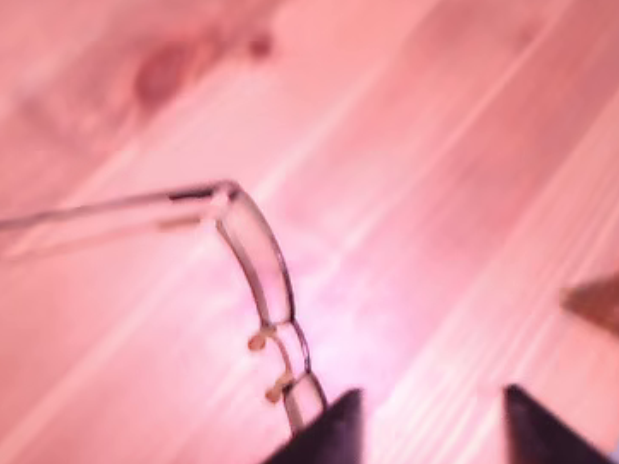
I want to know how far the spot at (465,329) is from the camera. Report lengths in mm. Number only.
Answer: 315
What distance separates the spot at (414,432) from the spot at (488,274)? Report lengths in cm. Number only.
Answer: 7.6
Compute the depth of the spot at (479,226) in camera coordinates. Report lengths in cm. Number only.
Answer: 33.4
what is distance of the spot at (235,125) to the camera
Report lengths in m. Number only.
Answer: 0.330
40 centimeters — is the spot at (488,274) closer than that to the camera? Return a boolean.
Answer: true
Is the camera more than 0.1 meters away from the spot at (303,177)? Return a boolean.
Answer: true
